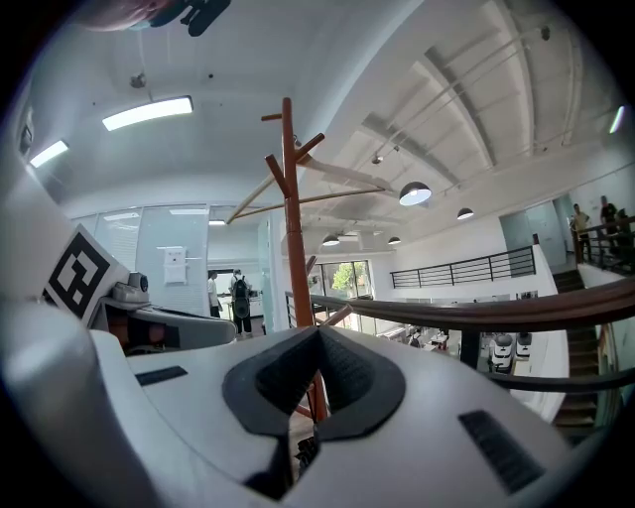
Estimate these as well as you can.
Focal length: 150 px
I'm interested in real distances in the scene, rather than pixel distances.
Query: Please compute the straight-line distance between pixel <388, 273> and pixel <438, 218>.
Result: 3.21 meters
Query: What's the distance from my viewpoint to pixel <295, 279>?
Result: 0.28 meters
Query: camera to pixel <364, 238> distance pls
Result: 4.85 meters
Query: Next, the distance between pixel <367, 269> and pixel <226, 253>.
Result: 5.48 meters
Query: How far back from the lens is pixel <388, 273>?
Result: 6.59 meters
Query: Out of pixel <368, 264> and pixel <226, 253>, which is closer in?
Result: Pixel <226, 253>
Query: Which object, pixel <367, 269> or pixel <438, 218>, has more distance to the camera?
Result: Pixel <367, 269>
